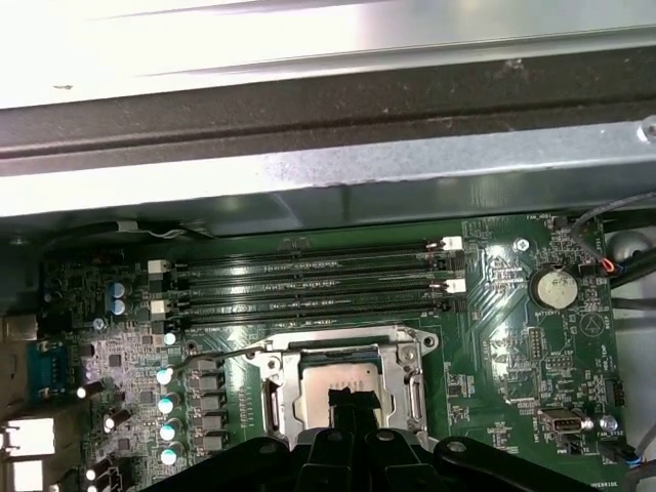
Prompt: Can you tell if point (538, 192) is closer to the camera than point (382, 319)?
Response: Yes

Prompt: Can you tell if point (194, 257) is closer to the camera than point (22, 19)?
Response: Yes

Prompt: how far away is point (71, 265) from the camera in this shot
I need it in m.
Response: Approx. 0.222 m

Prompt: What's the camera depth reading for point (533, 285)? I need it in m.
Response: Approx. 0.207 m

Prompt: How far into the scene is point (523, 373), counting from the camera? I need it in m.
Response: Approx. 0.208 m

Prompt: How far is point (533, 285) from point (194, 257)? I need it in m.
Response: Approx. 0.179 m

